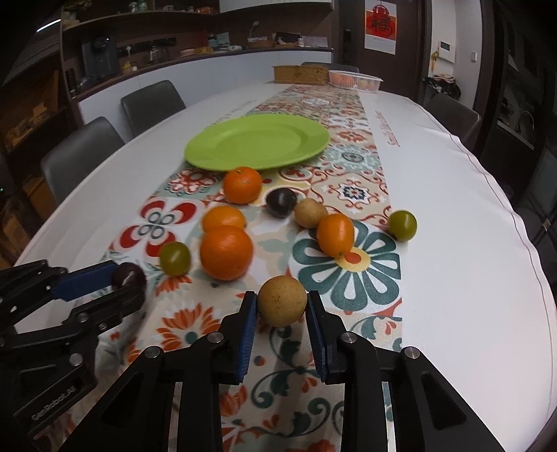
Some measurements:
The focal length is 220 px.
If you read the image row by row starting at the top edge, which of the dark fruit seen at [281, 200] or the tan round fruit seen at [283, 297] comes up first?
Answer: The dark fruit
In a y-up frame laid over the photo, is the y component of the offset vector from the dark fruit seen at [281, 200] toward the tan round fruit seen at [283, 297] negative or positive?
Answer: Negative
